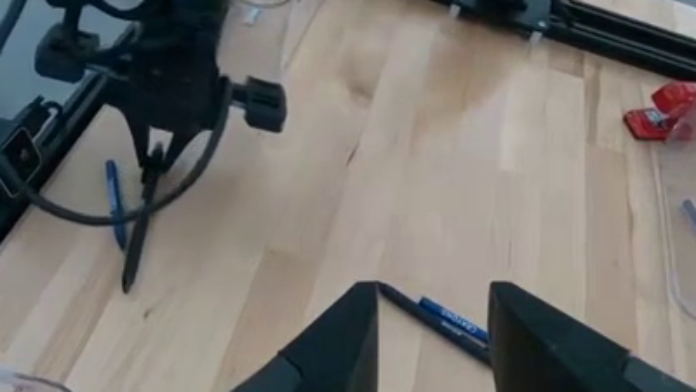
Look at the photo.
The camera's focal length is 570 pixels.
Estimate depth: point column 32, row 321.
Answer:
40.7 centimeters
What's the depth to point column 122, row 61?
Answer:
40.0 centimeters
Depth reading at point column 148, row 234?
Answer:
46.3 centimeters
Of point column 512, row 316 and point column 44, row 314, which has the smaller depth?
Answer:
Point column 512, row 316
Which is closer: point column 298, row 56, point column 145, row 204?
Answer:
Point column 145, row 204
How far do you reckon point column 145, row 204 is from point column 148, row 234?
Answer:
2.5 centimeters
